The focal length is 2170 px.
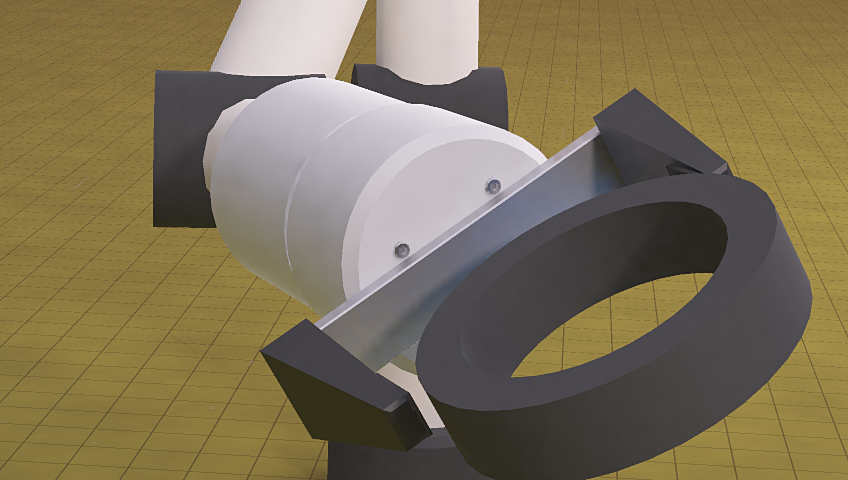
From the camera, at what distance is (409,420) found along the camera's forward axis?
0.57 m

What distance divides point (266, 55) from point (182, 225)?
0.07 m

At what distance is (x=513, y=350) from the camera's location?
0.60m

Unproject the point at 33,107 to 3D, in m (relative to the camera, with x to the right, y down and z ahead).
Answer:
(-0.364, -0.123, 2.023)

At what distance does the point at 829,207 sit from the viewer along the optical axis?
5.528 ft

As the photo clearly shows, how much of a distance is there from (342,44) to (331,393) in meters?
0.28

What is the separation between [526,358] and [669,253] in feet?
2.02

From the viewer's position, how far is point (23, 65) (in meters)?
2.30

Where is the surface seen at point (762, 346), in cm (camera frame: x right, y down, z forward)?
(8.3, 2.6, 53.0)

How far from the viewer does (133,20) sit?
9.019ft

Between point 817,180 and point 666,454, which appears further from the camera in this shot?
point 817,180

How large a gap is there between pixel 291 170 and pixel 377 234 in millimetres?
61

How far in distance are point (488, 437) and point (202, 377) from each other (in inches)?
24.40

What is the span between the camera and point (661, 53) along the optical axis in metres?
2.62

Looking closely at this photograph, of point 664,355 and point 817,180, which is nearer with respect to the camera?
point 664,355

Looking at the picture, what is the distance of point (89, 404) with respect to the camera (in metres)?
1.09

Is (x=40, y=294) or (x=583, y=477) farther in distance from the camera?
(x=40, y=294)

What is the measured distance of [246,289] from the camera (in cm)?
134.4

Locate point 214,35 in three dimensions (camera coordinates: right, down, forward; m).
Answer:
(-0.254, -0.247, 2.626)

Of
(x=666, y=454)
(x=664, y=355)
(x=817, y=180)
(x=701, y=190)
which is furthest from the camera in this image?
(x=817, y=180)

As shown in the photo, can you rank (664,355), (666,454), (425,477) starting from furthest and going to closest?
(666,454)
(425,477)
(664,355)

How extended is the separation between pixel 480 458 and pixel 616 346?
69.7 cm

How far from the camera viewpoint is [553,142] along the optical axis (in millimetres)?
1940
